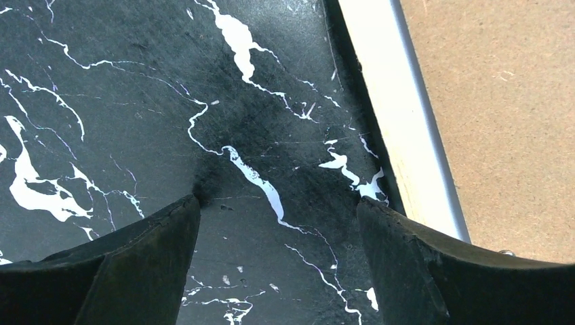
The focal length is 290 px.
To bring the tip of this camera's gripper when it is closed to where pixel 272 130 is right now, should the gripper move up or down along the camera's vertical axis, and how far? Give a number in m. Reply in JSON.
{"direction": "up", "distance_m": 0.034}

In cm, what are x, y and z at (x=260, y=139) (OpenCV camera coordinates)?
(-1.0, -1.2, 13.8)

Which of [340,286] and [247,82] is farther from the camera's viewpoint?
[340,286]

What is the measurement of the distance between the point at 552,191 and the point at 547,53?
71mm

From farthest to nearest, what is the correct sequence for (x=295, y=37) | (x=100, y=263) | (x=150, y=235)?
(x=295, y=37)
(x=150, y=235)
(x=100, y=263)

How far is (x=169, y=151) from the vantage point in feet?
0.46

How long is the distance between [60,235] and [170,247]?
3.55 inches

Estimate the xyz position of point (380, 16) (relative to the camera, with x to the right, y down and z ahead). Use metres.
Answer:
(0.040, -0.061, 0.118)

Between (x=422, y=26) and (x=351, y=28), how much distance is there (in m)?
0.03

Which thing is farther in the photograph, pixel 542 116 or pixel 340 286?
pixel 340 286

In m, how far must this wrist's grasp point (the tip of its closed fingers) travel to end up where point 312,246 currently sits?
0.04

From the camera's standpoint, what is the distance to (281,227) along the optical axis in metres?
0.16

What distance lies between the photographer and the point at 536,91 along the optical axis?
0.13 meters

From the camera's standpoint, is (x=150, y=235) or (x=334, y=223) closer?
(x=150, y=235)

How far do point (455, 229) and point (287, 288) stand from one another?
10.0cm

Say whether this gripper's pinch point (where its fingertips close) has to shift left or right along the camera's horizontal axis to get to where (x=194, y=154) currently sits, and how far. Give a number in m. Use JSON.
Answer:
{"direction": "left", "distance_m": 0.039}

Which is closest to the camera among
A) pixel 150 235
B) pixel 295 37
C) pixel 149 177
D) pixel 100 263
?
pixel 100 263

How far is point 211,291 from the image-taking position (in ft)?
0.56

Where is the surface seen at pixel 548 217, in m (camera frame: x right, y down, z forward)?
(0.141, 0.028, 0.154)

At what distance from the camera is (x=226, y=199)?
150 mm

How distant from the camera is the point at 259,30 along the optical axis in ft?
0.40

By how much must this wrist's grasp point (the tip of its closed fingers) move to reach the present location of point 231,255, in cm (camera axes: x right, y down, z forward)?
(-2.6, 3.3, 1.3)

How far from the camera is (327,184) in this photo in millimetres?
148

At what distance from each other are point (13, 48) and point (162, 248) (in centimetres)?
10.7

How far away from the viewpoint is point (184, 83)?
12.8cm

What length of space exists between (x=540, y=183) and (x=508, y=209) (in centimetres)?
1.9

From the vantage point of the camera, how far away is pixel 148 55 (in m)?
0.12
